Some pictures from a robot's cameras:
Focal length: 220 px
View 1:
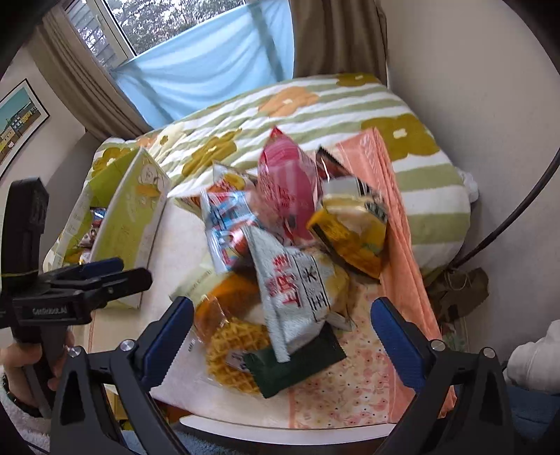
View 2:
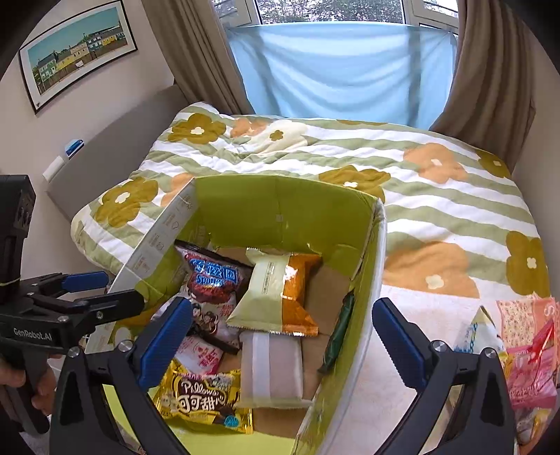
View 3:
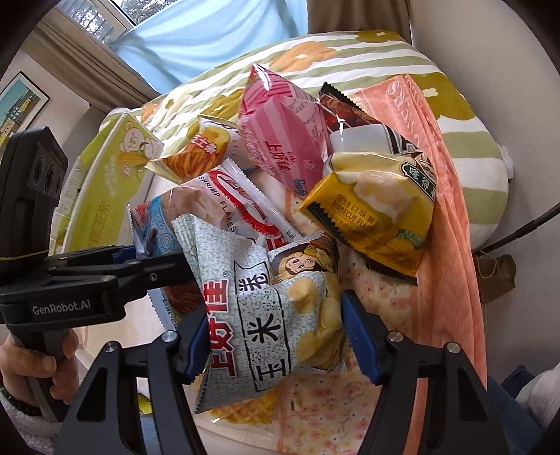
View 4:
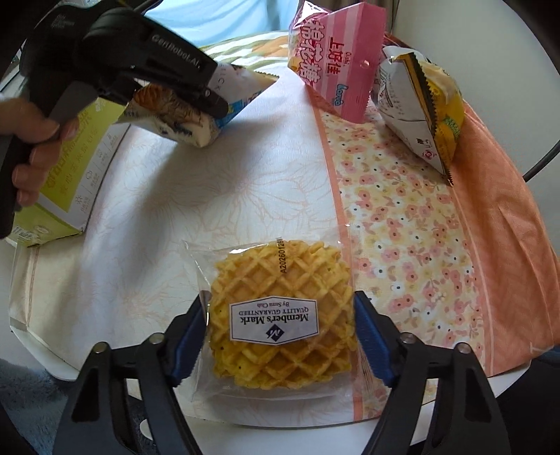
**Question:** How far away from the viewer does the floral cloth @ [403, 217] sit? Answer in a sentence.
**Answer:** The depth at the floral cloth @ [403, 217] is 13.4cm.

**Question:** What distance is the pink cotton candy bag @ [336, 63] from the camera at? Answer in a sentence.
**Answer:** The pink cotton candy bag @ [336, 63] is at a depth of 12.7cm.

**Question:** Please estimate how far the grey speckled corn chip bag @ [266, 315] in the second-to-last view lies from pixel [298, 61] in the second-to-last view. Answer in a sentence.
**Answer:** A string stretched from the grey speckled corn chip bag @ [266, 315] in the second-to-last view to pixel [298, 61] in the second-to-last view would measure 86.8cm.

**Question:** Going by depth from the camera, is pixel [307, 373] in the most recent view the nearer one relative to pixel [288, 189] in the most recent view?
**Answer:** Yes.

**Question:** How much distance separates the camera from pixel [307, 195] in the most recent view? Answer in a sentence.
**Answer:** The camera's distance to pixel [307, 195] in the most recent view comes out to 14.7cm.

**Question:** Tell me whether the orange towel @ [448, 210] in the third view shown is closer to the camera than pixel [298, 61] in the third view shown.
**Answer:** Yes.

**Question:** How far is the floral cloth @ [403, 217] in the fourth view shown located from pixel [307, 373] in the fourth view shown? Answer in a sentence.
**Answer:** A string stretched from the floral cloth @ [403, 217] in the fourth view shown to pixel [307, 373] in the fourth view shown would measure 11.7cm.

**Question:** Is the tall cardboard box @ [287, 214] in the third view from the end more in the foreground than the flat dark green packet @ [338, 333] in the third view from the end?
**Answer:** No.

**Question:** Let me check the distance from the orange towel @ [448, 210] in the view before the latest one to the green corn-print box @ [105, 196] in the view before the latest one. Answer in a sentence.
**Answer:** Measured in 3D, the distance from the orange towel @ [448, 210] in the view before the latest one to the green corn-print box @ [105, 196] in the view before the latest one is 38.2cm.

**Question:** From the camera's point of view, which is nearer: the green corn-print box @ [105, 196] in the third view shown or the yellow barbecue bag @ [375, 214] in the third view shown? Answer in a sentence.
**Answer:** The nearer to the camera, of the green corn-print box @ [105, 196] in the third view shown and the yellow barbecue bag @ [375, 214] in the third view shown, is the yellow barbecue bag.

